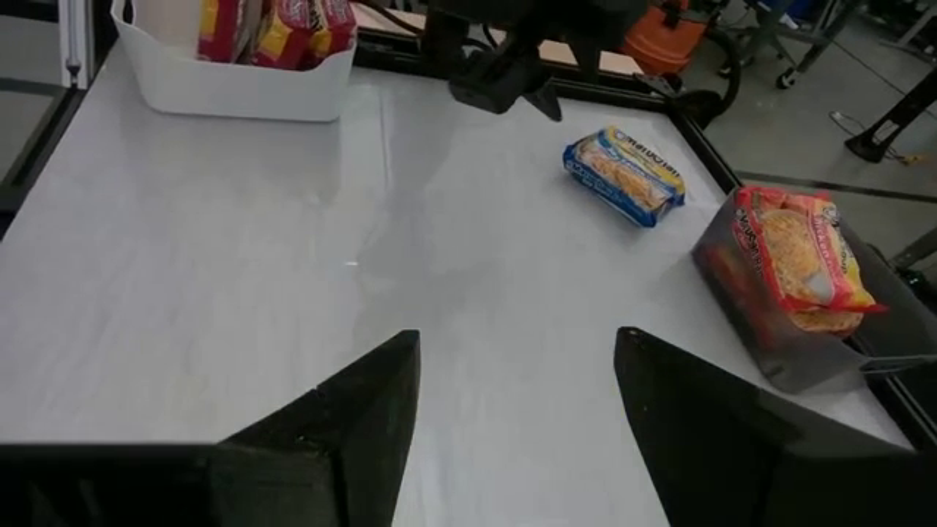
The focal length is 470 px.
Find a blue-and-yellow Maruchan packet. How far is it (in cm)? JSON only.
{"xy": [609, 161], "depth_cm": 53.0}
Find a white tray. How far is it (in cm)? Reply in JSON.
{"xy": [186, 85], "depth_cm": 41.2}
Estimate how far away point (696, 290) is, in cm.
47.9
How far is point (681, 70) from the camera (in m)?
3.00
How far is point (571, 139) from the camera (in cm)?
59.8
